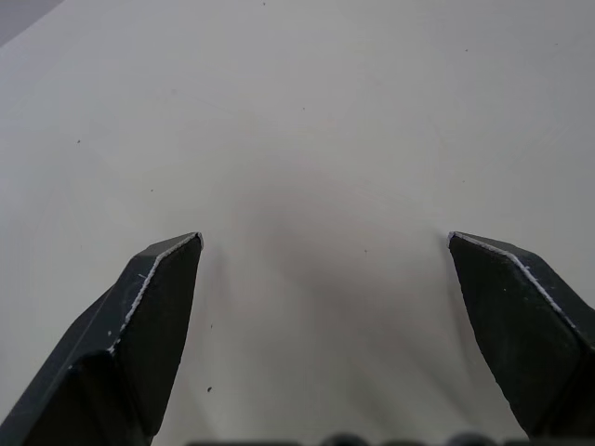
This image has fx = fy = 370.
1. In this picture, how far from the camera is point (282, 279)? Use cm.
Roughly 11.3 cm
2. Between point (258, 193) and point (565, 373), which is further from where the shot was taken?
Point (258, 193)
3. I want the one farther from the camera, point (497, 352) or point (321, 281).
Point (321, 281)
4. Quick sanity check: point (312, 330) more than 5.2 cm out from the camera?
Yes
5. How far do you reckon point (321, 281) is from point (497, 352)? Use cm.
Roughly 4.9 cm
